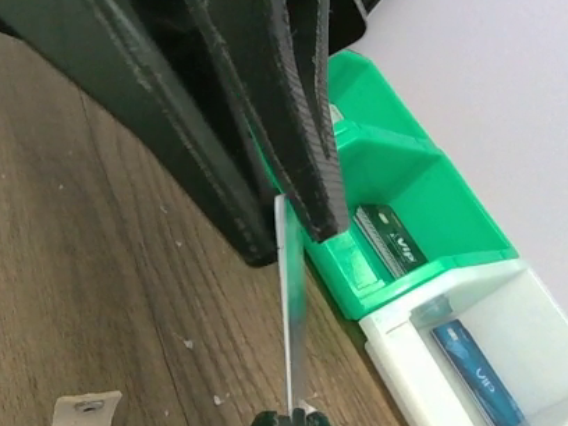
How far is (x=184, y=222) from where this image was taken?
0.341 metres

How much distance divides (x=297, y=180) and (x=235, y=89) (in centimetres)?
1.9

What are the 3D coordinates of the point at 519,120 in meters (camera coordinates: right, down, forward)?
(0.290, -0.113, 0.676)

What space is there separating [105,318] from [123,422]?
5.3 cm

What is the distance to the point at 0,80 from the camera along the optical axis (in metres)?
0.323

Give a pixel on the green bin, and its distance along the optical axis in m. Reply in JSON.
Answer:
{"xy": [416, 187], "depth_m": 0.504}

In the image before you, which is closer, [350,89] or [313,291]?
[313,291]

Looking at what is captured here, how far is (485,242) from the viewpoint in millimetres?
458

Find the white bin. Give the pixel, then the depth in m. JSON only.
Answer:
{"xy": [521, 382], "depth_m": 0.434}

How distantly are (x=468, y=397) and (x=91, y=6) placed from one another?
1.308 ft

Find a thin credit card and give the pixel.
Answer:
(288, 305)

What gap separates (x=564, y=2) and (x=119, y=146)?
0.564 metres

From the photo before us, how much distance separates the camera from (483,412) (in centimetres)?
39.8

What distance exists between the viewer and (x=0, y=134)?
29.5 cm

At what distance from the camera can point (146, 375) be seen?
25.2 centimetres

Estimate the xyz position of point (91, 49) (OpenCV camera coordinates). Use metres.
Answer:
(-0.033, -0.028, 0.093)

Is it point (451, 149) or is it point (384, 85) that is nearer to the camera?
point (384, 85)

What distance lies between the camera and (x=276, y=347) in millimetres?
318

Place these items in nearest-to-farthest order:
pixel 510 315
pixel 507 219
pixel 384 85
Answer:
pixel 510 315
pixel 384 85
pixel 507 219

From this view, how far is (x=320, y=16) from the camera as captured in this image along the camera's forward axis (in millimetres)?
126
